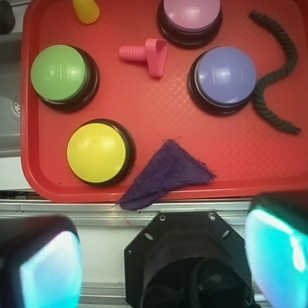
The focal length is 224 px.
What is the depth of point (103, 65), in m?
0.297
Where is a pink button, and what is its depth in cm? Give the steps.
Location: (191, 9)
Opposite edges: (163, 8), (220, 8)
Size in the image = 220 - 163 = 57 px
Real size ≈ 7.0 cm
Distance from the camera = focal length * real size / size in the image = 224 * 7.0 / 57 = 27.5 cm
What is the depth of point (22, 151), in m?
0.284
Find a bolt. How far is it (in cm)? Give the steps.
Location: (147, 53)
Opposite edges: (119, 50), (165, 59)
Size in the image = sqrt((165 - 119)^2 + (59 - 50)^2) = 47 px
Real size ≈ 6.0 cm
Distance from the camera = focal length * real size / size in the image = 224 * 6.0 / 47 = 28.6 cm
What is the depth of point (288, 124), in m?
0.291
